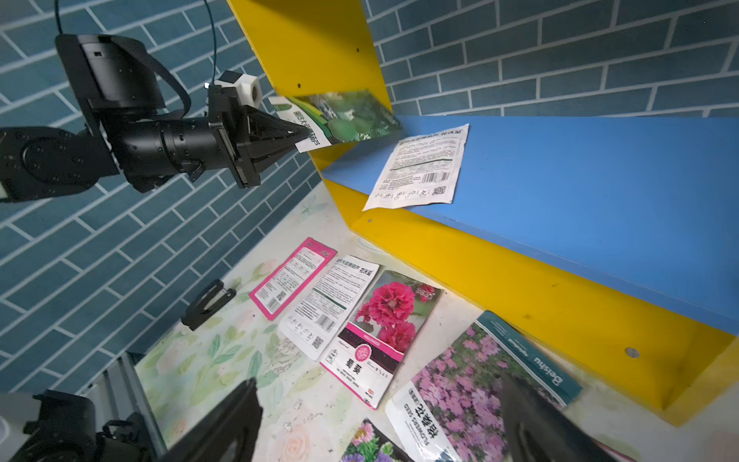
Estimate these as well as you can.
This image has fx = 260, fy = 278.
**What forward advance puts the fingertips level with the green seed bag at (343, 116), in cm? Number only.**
32.5

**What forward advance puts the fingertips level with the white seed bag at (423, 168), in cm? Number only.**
29.8

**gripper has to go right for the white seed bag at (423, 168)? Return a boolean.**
true

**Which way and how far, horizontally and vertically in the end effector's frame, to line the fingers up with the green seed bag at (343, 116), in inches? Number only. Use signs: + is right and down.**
-1.7, -2.7

